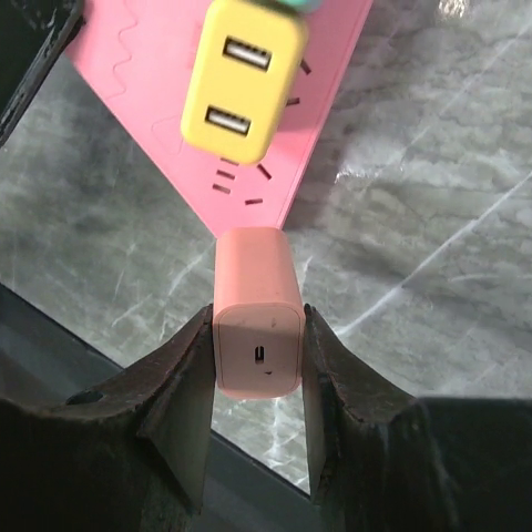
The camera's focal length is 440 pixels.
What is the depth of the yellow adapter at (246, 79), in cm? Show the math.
Physical span ~ 2.7 cm
Edges: (194, 65), (290, 92)
Span in the image = sqrt((290 - 194)**2 + (92 - 65)**2) = 100 px
Depth = focal length * physical span / span in the image = 440 * 2.7 / 100 = 11.9 cm
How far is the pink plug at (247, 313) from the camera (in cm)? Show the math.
Physical span ~ 2.5 cm
Edges: (214, 313), (304, 313)
Span in the image = 304 - 214 = 90 px
Depth = focal length * physical span / span in the image = 440 * 2.5 / 90 = 12.2 cm
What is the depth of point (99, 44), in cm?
15.6
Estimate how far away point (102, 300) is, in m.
0.298
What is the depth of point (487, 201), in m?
0.169
